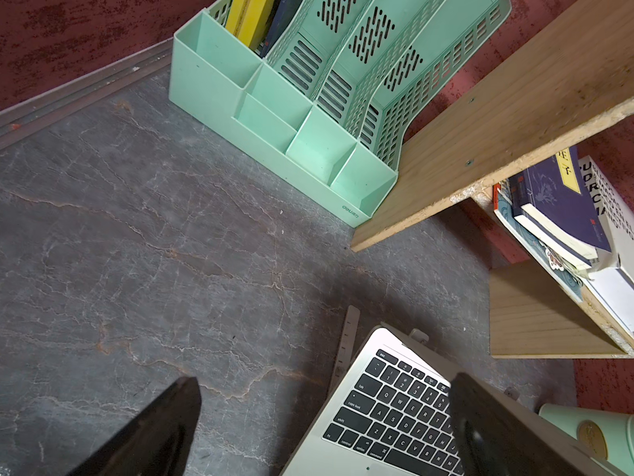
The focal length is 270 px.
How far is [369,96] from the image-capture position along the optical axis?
0.46m

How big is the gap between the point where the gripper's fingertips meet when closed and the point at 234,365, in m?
0.24

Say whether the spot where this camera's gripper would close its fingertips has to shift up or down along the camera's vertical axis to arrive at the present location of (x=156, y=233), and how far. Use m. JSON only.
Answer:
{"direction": "up", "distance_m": 0.055}

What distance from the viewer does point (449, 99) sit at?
0.54 m

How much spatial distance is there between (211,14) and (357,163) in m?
0.26

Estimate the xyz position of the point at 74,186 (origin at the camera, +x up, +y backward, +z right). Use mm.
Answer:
(49, -275, -245)

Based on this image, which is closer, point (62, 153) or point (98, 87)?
point (62, 153)

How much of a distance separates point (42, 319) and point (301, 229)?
0.28 m

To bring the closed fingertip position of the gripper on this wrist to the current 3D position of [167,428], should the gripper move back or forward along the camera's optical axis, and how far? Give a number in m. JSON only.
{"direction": "back", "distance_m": 0.017}

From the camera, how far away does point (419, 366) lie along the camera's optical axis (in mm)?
266

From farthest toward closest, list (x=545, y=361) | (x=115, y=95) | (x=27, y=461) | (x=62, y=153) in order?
(x=545, y=361), (x=115, y=95), (x=62, y=153), (x=27, y=461)

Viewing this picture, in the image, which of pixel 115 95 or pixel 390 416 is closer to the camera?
pixel 390 416

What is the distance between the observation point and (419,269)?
511 millimetres

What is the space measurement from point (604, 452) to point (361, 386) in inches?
22.33

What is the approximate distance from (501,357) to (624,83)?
1.642 feet

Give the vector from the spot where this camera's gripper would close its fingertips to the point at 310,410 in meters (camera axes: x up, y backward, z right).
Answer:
(-0.146, -0.229, -0.010)

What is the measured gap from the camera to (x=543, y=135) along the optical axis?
0.738 ft

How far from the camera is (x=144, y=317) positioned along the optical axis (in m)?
0.27

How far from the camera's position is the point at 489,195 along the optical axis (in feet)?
0.90

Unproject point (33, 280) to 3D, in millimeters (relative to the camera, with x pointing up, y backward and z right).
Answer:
(-35, -239, -247)

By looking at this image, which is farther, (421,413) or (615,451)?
(615,451)

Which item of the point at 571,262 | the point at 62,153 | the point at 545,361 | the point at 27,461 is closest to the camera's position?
the point at 27,461

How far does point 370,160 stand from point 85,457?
0.43 m

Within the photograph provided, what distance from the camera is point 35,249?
245 mm

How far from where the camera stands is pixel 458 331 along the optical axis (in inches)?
20.40

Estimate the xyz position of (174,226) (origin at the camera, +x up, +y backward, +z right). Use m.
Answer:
(0.013, -0.310, -0.163)

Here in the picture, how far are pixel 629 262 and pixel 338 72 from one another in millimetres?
552
